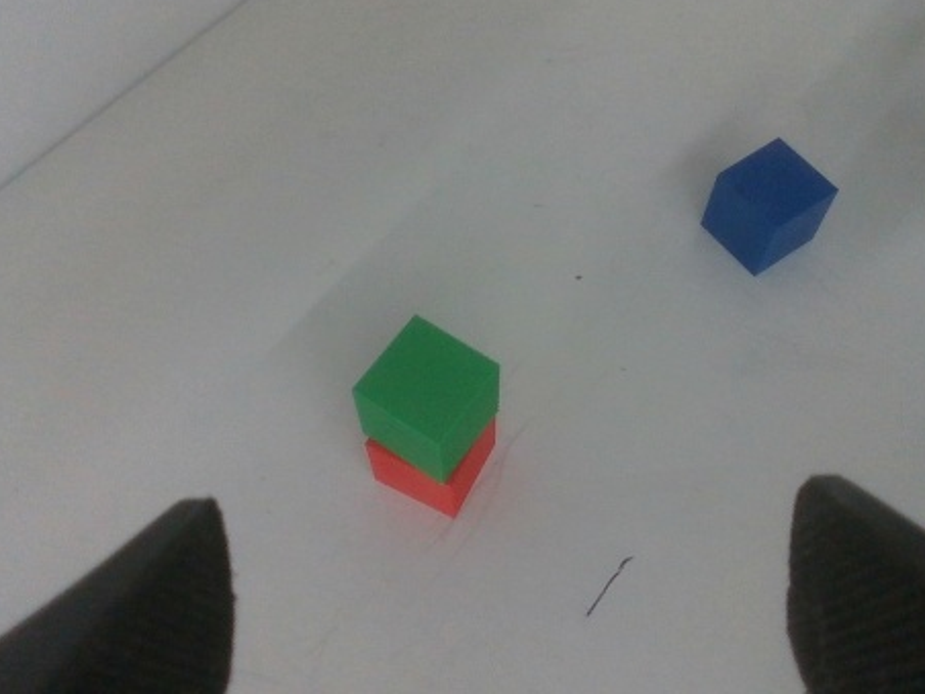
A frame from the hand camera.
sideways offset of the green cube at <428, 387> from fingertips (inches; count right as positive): -1.2
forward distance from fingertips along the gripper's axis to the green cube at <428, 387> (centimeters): 28.0
